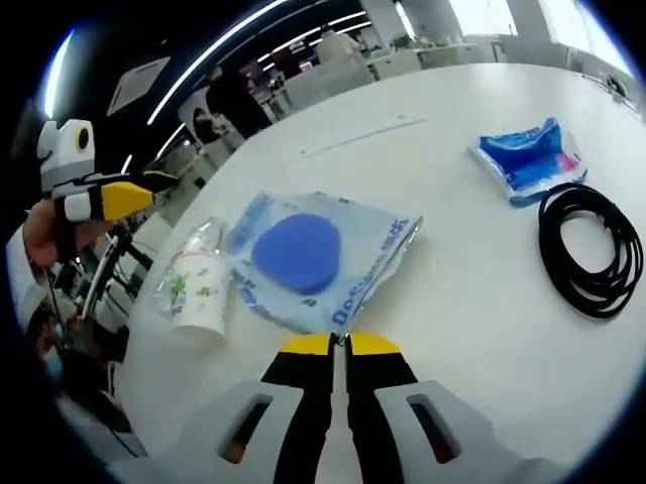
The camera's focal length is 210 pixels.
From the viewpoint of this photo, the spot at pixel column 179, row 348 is 0.187 m away.
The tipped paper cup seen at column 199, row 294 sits 0.155 m from the camera.
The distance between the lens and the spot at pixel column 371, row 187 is 0.224 m.
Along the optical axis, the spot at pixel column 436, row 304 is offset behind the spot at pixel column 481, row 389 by 0.048 m.
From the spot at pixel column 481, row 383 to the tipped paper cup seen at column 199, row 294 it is 0.216 m.
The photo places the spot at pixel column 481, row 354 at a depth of 0.083 m.
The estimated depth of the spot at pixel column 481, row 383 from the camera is 0.072 m.
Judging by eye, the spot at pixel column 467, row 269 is 0.121 m from the camera.
